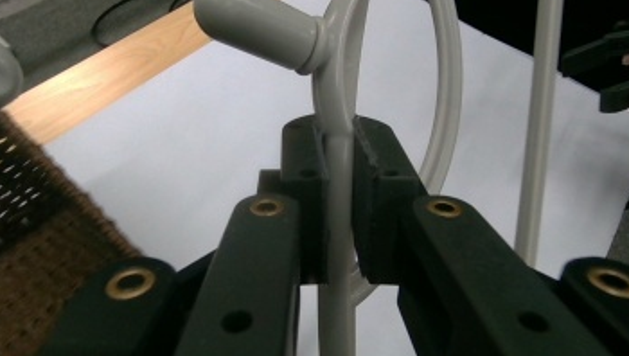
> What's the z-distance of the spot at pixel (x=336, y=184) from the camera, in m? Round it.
0.10 metres
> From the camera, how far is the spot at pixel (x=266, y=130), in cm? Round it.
43 centimetres
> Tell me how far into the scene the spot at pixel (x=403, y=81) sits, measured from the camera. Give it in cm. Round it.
49 centimetres
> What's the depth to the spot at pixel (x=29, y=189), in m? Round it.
0.31 metres
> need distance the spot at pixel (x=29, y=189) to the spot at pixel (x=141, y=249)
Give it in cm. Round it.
10 centimetres
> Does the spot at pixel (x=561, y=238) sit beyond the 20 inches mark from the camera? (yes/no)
no
